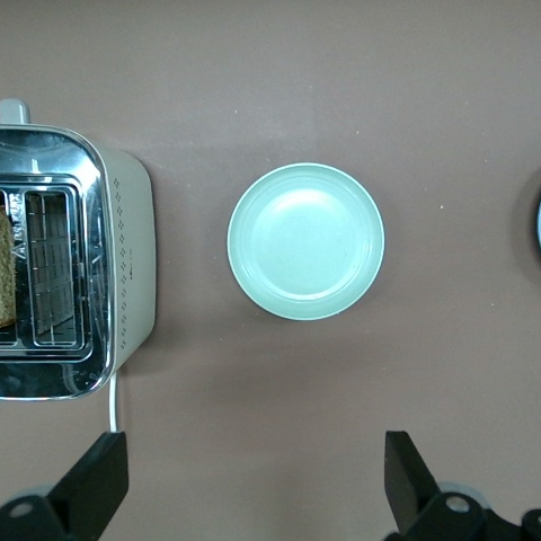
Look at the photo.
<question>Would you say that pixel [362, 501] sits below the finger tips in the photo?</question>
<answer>yes</answer>
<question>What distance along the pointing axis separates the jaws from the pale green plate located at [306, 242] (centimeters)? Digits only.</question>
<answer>41.4</answer>
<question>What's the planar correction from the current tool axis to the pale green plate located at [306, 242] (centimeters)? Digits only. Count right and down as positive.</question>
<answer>+3.7, -6.9</answer>
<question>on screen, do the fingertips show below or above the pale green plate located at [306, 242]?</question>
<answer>below</answer>
